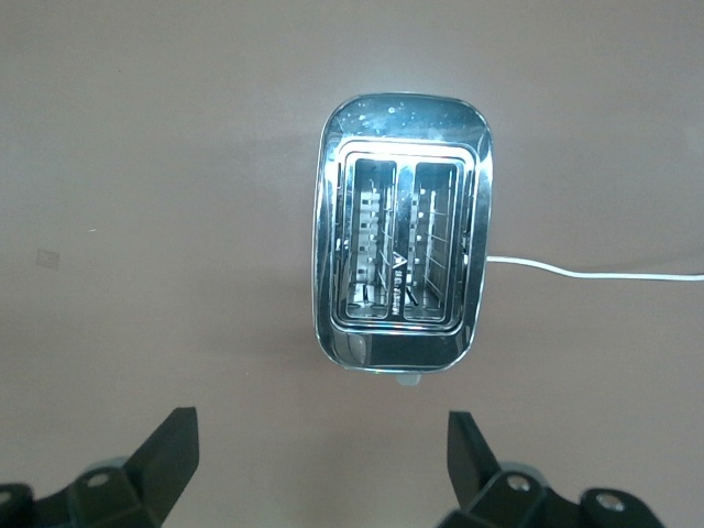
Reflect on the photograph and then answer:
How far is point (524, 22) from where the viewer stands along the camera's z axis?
1.696 feet

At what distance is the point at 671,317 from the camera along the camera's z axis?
572 millimetres

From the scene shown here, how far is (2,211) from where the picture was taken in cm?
54.9

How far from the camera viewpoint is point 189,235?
555 millimetres

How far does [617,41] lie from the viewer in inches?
20.48

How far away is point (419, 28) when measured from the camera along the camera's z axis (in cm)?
51.8

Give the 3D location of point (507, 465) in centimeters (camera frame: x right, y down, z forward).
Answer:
(21.9, 28.7, 60.5)

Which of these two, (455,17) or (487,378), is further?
(487,378)

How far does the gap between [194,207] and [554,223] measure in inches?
18.51

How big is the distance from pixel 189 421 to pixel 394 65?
1.624ft

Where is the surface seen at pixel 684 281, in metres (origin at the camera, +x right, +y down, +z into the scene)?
(0.442, 0.021, 0.565)

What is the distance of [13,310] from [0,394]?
124 millimetres

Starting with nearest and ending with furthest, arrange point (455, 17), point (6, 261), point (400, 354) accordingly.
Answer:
point (400, 354), point (455, 17), point (6, 261)

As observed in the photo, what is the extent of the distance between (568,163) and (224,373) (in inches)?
21.00

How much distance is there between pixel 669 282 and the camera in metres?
0.56

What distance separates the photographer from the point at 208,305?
1.867 ft

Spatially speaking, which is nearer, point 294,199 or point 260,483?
point 294,199

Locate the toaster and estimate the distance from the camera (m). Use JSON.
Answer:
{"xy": [402, 245], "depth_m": 0.375}
